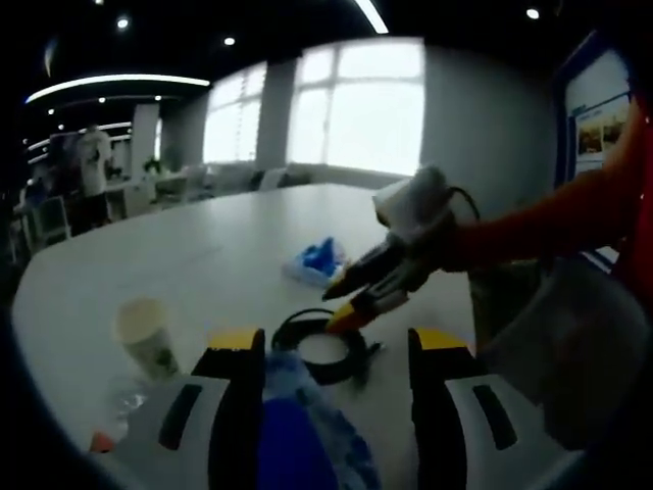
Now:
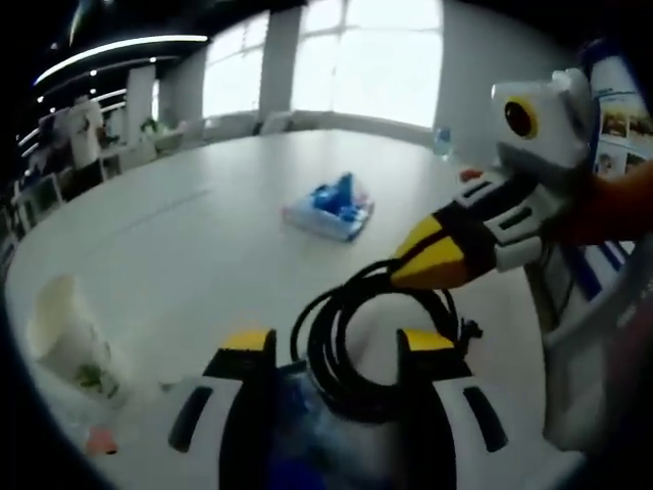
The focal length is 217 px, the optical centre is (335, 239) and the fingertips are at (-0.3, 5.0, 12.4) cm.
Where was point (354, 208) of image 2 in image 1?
[334, 264]
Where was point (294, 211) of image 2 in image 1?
[291, 267]
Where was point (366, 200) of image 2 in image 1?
[344, 258]
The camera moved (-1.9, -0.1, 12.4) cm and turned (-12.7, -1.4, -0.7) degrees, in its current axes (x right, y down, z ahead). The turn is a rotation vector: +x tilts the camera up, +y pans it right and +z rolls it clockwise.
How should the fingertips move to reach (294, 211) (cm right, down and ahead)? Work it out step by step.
In image 1: (291, 267)
Lens distortion: small
With the camera's turn undone = (291, 267) rotated by (12.7, 1.4, 0.7) degrees = (297, 218)
Parallax in y = 218 − 211 = 7 px, too small to triangulate
Depth by eye ≈ 27.3 cm
Right of the camera = (x − centre x) × depth ÷ focal length = (294 − 335) × 27.3 ÷ 217 = -5.2 cm
Down from the camera = (y − centre y) × depth ÷ focal length = (211 − 239) × 27.3 ÷ 217 = -3.5 cm
Offset = (right, down, depth) − fingertips = (-5.2, -3.5, 27.3) − (-0.3, 5.0, 12.4) = (-4.9, -8.5, 14.9) cm
Between the fingers? no
